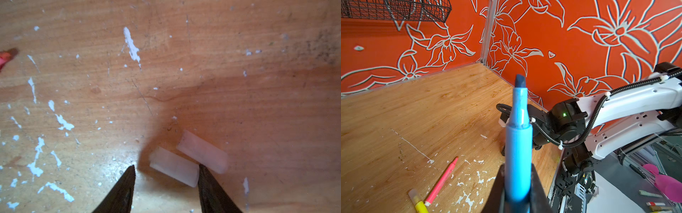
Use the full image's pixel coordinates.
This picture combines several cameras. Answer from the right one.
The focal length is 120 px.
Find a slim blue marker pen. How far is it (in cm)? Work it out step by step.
Position in the image: (518, 138)
Edge pixels: (505, 143), (532, 143)
Span in pixels = 532 − 505 = 27 px
Real span ≈ 1.5 cm
Depth = focal length × real span ÷ span in pixels = 120 × 1.5 ÷ 27 = 6.7 cm
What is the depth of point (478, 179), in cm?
36.6
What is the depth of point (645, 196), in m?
0.522
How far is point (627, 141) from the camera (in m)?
0.329
